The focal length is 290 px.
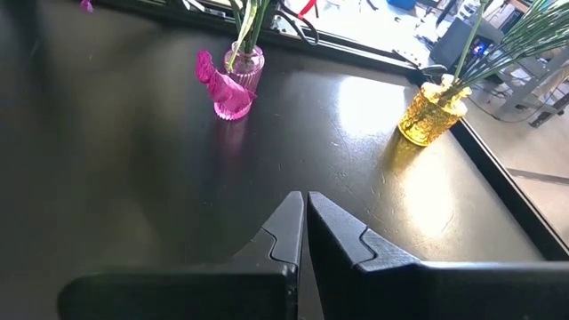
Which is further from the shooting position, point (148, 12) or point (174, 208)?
point (148, 12)

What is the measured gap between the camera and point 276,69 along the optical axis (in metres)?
0.474

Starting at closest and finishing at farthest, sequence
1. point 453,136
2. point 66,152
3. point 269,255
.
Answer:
1. point 269,255
2. point 66,152
3. point 453,136

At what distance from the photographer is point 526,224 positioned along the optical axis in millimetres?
402

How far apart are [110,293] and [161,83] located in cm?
37.1

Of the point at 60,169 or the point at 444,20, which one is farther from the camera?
the point at 444,20

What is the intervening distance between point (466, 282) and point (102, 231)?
0.254m

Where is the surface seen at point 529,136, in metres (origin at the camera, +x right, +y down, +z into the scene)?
(2.371, -0.208, 2.726)

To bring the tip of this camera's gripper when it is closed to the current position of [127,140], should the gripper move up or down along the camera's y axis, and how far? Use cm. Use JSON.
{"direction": "up", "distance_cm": 3.7}

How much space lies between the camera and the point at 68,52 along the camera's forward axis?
1.139ft

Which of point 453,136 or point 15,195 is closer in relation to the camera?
point 15,195

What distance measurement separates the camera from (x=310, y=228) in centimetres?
9.4

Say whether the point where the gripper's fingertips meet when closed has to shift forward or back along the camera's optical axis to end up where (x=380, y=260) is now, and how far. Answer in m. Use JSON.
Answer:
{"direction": "back", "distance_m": 0.050}

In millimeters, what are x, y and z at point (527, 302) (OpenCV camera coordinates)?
(31, 18, 36)

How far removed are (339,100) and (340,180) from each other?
0.171 m

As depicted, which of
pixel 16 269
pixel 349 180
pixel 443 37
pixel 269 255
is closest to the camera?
pixel 269 255

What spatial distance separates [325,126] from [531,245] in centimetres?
31.7

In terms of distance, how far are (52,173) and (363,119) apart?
1.293 feet

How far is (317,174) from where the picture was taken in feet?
1.123

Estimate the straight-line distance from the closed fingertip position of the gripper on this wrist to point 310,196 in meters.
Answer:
0.010

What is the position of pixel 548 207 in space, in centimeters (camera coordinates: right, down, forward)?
(188.6, 34.9, 201.0)

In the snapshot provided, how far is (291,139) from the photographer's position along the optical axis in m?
0.369

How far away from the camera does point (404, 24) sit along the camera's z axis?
3.632m

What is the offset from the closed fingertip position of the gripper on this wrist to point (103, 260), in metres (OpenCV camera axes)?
(-0.143, 0.058, 0.102)

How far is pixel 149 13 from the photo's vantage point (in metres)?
0.458

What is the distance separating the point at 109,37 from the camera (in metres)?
0.391

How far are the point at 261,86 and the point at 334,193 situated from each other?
19.6 cm
